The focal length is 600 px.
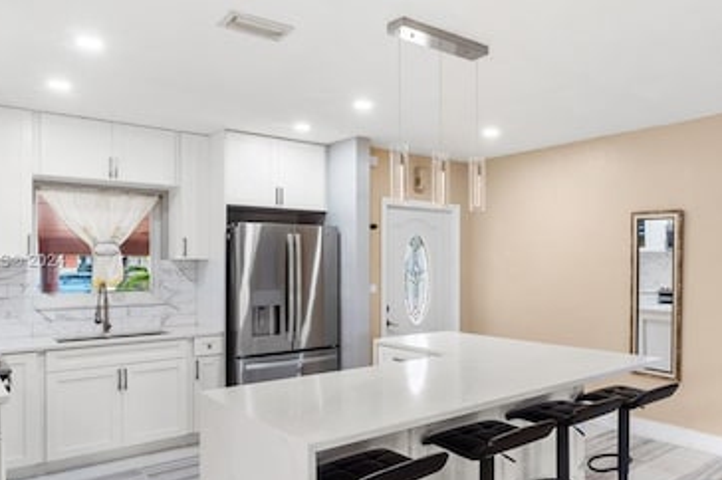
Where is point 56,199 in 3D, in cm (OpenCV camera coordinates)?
(-218, -29, 474)

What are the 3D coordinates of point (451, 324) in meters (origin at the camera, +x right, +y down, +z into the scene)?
(0.95, 0.87, 6.05)

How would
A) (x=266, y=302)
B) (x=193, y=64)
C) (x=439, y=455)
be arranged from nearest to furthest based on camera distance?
1. (x=439, y=455)
2. (x=193, y=64)
3. (x=266, y=302)

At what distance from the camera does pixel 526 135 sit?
490 centimetres

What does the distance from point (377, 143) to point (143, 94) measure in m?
2.00

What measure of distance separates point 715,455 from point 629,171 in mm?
2250

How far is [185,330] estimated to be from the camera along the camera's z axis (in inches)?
198

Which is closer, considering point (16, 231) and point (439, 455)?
point (439, 455)

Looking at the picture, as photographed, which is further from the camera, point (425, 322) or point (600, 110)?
point (425, 322)

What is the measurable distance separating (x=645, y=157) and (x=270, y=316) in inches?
128

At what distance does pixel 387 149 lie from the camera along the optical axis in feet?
17.9

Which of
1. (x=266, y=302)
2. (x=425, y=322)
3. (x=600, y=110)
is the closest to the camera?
(x=600, y=110)

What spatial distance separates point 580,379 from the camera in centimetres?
259

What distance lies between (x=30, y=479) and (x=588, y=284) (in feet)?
14.2

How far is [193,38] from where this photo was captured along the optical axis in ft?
9.85

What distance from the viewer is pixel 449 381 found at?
8.52 ft

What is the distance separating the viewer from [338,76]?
11.5ft

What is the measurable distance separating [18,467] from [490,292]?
13.3 feet

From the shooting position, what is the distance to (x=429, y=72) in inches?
134

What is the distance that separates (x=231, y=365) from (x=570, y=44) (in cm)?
352

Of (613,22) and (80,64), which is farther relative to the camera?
(80,64)

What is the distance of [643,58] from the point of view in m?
2.98

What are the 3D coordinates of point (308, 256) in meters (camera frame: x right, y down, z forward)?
(-0.40, 0.15, 5.03)
